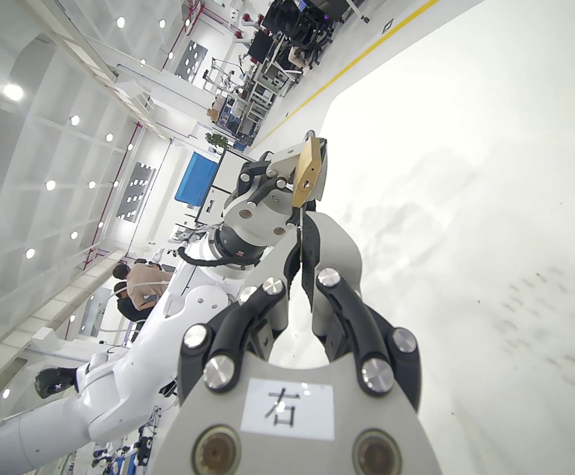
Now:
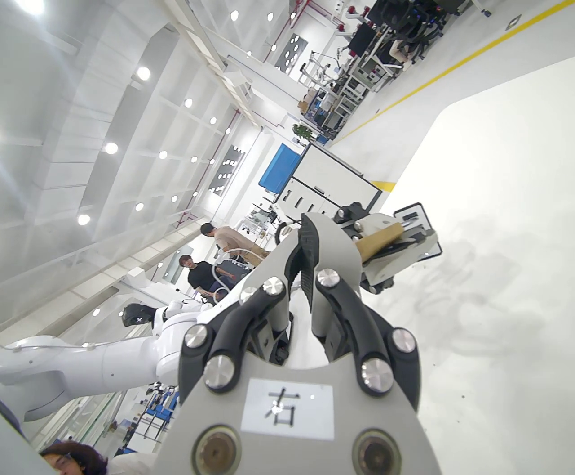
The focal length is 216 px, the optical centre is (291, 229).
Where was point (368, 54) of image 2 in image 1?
[269, 60]
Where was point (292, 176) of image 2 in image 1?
[212, 185]
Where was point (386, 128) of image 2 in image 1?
[295, 130]
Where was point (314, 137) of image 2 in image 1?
[231, 145]
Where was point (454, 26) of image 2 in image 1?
[341, 33]
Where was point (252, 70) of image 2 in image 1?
[149, 79]
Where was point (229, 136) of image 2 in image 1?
[133, 152]
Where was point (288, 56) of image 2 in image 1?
[188, 64]
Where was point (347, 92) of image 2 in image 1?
[256, 98]
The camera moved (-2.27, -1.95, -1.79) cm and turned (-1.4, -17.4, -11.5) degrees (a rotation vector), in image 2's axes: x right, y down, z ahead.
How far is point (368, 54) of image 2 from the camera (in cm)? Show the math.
Match in image 1: (269, 60)
Lens distortion: too large to triangulate
Depth: about 403.4 cm
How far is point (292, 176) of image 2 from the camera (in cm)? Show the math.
Match in image 1: (212, 185)
Lens distortion: small
With the camera's turn undone = (212, 185) rotated by (1.4, 17.4, 11.5) degrees = (290, 174)
Parallax in x = 290 - 292 = -2 px, too small to triangulate
Depth: about 209.4 cm
